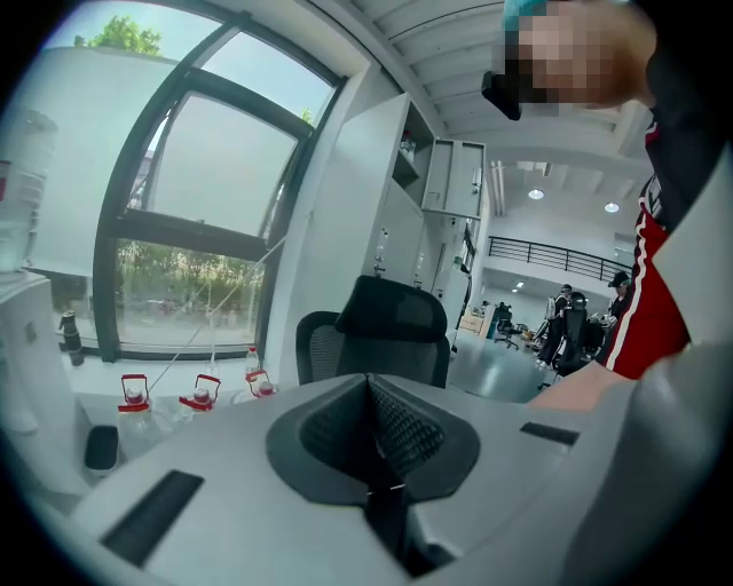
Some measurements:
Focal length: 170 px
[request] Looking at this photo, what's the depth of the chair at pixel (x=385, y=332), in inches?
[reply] Approx. 19.7 in
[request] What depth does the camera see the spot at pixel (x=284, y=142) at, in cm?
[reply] Approx. 88.5 cm
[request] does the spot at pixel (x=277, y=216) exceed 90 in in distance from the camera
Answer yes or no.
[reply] No
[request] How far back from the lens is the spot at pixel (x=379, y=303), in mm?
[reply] Approx. 483 mm
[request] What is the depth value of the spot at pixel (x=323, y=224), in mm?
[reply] Approx. 702 mm
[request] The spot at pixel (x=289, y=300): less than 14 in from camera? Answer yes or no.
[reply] No
